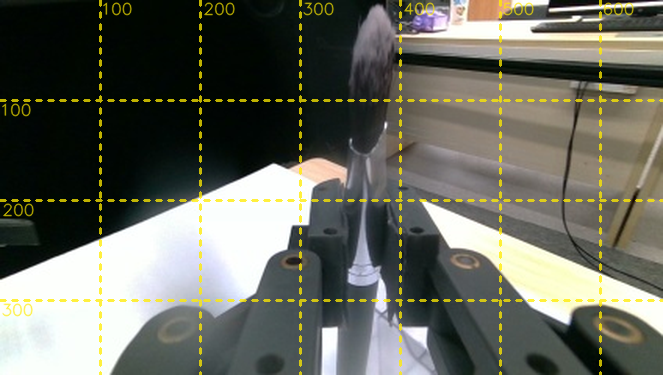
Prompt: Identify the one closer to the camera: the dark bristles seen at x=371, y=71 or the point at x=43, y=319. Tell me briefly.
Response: That's the dark bristles seen at x=371, y=71.

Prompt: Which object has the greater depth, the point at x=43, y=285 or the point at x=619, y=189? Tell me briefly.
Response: The point at x=619, y=189 is deeper.

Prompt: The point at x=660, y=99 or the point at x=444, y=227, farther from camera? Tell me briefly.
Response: The point at x=660, y=99, it's more distant.

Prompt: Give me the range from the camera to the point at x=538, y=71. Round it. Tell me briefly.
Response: Somewhere near 87cm.

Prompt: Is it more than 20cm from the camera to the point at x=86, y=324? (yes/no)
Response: yes

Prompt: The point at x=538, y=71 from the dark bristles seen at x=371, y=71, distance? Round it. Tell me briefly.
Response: Looks like 100cm.

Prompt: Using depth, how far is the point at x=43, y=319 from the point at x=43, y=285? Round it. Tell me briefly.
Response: Looks like 7cm.

